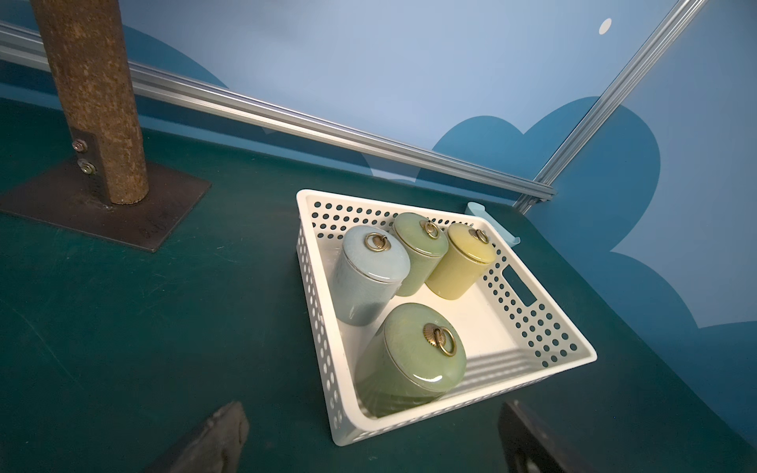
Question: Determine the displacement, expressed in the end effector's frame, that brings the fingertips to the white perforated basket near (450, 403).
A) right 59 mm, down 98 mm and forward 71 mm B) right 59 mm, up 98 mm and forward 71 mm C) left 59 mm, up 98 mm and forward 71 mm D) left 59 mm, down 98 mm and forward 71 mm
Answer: A) right 59 mm, down 98 mm and forward 71 mm

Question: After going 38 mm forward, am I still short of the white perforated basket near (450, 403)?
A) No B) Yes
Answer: B) Yes

